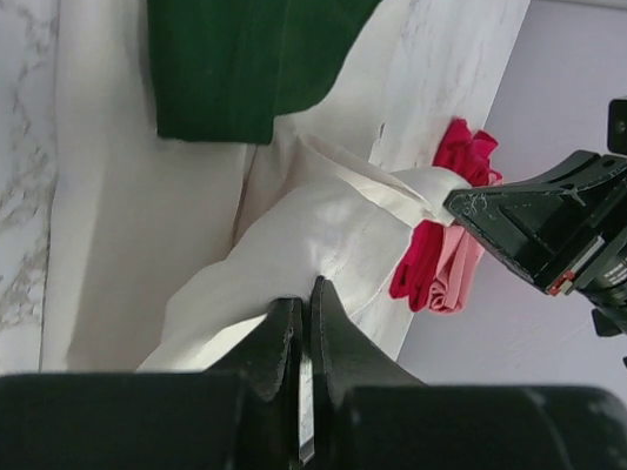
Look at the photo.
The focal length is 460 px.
the depth at pixel <174, 241>? Answer in a sentence.
=> It's 0.244 meters away.
which of pixel <140, 297> and pixel <81, 287> does the camera see from farther away
Answer in a sentence.
=> The farther one is pixel <140, 297>.
Straight-line distance, pixel <174, 241> to pixel <565, 232>? Tell me briefly.
=> 0.252 meters
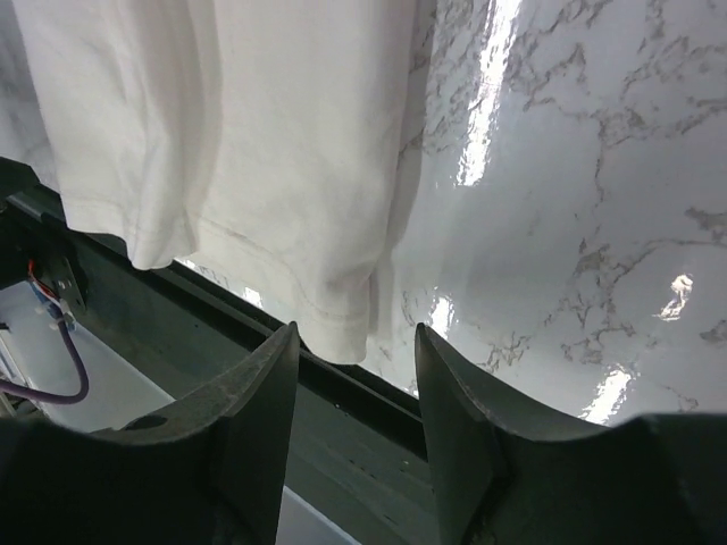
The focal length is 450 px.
the depth at pixel <184, 305>? Answer in a sentence.
=> It's 0.291 meters away.
which of pixel <440, 474> and pixel <210, 283> does the camera see from farther away
Answer in a sentence.
=> The farther one is pixel <210, 283>.
Straight-line distance, pixel <184, 305> to pixel <210, 283>? Tell me briefly.
=> 0.045 meters
